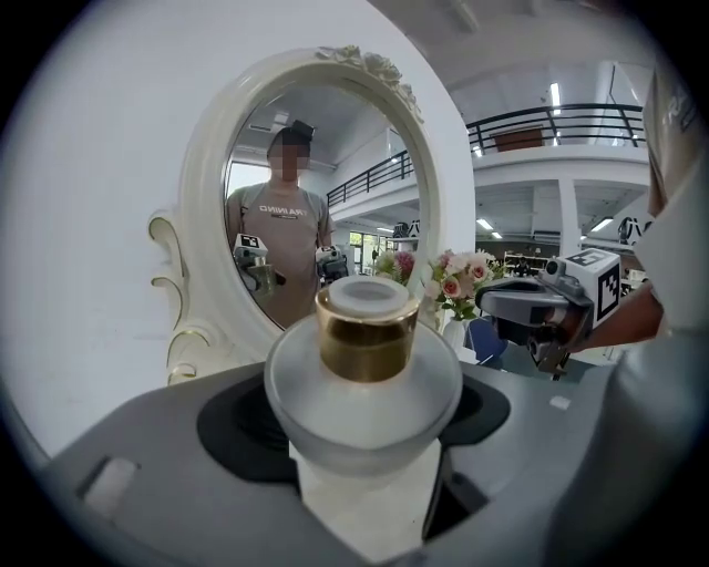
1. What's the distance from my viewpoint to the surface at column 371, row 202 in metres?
4.183 metres
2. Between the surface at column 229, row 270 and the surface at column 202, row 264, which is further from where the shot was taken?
the surface at column 229, row 270
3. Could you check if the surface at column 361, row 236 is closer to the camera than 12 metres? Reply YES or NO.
YES
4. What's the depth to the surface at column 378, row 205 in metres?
4.028 metres
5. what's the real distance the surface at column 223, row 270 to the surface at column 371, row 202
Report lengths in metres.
4.577 metres
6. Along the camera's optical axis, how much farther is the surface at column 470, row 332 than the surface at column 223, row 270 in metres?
0.598 metres
